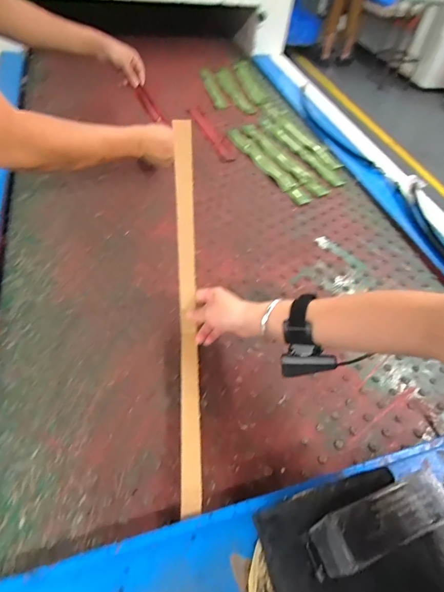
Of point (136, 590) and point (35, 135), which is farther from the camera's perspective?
point (35, 135)

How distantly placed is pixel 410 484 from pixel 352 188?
70.2cm

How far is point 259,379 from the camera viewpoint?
1.674 ft

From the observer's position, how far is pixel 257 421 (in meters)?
0.467

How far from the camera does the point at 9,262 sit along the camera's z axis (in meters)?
0.611

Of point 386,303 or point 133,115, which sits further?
point 133,115

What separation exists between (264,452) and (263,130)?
0.885m

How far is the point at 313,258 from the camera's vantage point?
0.671 metres

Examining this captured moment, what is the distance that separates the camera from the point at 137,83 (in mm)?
914

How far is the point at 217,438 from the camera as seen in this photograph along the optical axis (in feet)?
1.482

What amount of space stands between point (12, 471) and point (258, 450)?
0.970ft

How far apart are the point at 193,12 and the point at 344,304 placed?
1323 millimetres

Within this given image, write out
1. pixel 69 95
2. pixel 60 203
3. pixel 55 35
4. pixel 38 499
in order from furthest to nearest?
pixel 69 95, pixel 55 35, pixel 60 203, pixel 38 499

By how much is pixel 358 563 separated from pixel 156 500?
0.220 metres

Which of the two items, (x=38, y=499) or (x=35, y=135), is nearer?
(x=38, y=499)

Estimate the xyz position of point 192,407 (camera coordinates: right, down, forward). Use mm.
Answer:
(-39, 144, 448)

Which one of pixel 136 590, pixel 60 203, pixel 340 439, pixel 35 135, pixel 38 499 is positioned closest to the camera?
pixel 136 590

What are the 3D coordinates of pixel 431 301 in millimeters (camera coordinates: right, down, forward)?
(212, 5, 350)

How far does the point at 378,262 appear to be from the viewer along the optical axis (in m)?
0.700

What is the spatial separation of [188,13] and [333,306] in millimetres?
1323

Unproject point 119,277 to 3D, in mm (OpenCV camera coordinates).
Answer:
(-178, -32, 599)

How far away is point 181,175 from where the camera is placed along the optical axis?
523mm

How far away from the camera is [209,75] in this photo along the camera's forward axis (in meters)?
1.171
